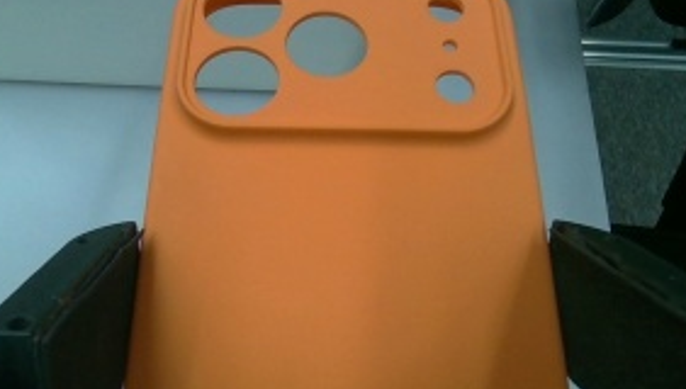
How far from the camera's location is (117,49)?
0.28m

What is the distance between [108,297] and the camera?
0.07 m

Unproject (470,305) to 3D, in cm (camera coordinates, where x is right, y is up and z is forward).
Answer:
(2.0, -1.8, 8.6)

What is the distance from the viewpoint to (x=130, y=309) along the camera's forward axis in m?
0.08

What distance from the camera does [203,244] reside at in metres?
0.09

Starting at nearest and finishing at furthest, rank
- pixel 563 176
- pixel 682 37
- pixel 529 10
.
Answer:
1. pixel 563 176
2. pixel 529 10
3. pixel 682 37

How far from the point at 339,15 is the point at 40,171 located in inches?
9.41

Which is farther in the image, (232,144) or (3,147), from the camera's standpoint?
(3,147)

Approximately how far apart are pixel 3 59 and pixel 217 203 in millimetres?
288

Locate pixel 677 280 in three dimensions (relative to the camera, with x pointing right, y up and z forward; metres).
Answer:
(0.040, -0.011, 0.068)

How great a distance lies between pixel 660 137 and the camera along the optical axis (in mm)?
1173

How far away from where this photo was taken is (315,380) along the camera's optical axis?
7.8 centimetres

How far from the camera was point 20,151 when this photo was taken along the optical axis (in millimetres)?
286

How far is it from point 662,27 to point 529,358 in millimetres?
1527

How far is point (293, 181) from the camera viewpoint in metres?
0.09

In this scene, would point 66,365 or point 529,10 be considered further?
point 529,10

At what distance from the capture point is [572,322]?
8.3 centimetres

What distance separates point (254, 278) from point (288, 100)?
0.03m

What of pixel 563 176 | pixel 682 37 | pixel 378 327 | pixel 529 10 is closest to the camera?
pixel 378 327

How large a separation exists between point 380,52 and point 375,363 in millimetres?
58

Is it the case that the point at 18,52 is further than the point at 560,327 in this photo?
Yes

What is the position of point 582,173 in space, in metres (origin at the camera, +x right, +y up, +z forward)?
(0.115, 0.010, 0.270)

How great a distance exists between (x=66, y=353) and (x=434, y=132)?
0.07 meters
